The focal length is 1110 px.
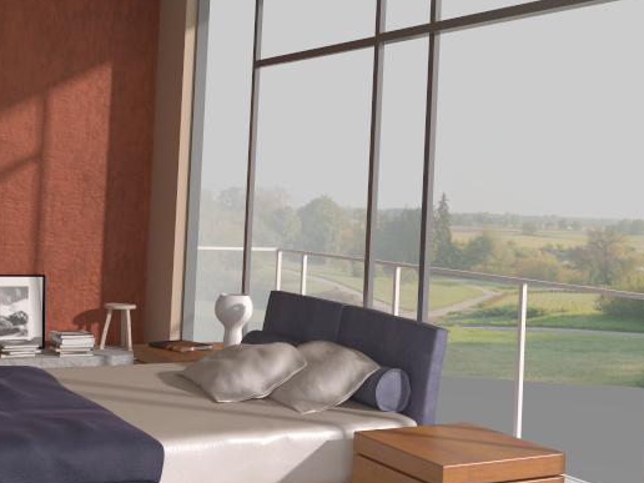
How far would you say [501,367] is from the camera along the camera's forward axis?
24.8m

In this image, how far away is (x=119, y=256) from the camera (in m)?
8.90

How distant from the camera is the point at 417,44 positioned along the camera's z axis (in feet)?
82.0

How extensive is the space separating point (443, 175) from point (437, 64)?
63.5 feet

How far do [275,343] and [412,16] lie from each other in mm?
20606

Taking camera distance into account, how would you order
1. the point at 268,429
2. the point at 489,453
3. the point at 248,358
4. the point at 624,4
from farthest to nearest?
1. the point at 624,4
2. the point at 248,358
3. the point at 268,429
4. the point at 489,453

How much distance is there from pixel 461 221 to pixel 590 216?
9.53ft

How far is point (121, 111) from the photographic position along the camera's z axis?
8.85 m

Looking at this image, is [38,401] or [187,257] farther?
[187,257]

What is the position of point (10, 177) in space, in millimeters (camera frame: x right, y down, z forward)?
(-2326, -484, 8478)

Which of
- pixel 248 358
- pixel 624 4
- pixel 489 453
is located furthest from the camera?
pixel 624 4

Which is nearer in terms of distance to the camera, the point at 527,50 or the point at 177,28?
the point at 177,28

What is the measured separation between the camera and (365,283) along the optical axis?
6.20 meters

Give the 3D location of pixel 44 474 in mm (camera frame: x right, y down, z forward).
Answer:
(-947, 796, 3939)

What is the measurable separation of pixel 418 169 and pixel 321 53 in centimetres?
1841

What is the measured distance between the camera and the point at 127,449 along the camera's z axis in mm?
4087

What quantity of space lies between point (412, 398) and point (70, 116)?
4716 mm

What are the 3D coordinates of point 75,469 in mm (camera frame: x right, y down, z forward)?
(-852, 790, 3982)

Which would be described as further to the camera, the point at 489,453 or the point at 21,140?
the point at 21,140

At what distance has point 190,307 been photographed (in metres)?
8.56

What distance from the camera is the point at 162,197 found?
28.7 feet

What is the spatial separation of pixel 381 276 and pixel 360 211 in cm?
156

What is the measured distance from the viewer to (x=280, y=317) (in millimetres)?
6134
